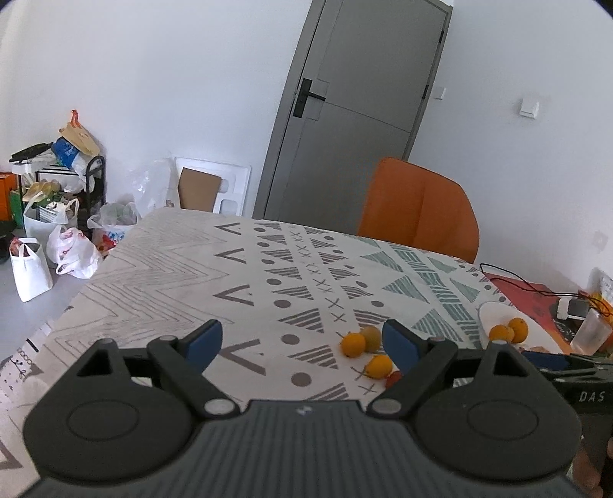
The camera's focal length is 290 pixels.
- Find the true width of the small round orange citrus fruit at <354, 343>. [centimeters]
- 2.6 cm
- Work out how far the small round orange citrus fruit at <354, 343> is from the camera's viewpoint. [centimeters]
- 26.9 cm
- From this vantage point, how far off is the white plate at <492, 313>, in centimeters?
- 37.5 cm
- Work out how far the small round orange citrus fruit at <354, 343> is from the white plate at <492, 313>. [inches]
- 10.7 in
